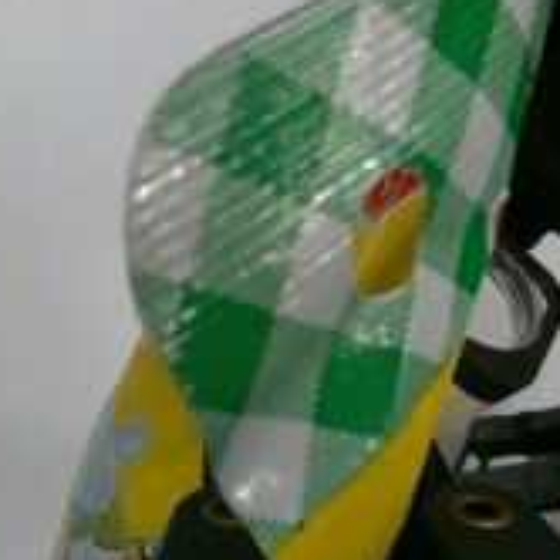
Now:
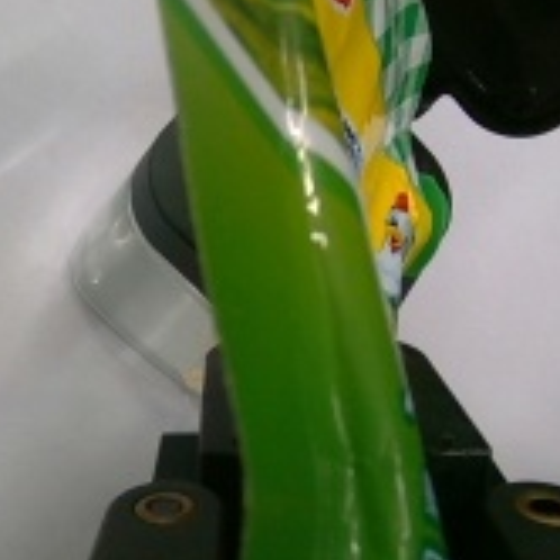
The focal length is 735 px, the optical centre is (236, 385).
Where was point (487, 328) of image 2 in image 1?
out of view
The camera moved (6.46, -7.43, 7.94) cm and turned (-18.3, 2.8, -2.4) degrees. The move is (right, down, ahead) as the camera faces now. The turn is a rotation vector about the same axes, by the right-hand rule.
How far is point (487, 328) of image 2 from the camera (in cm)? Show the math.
In image 1: out of view, so can't triangulate
Depth: about 31.4 cm
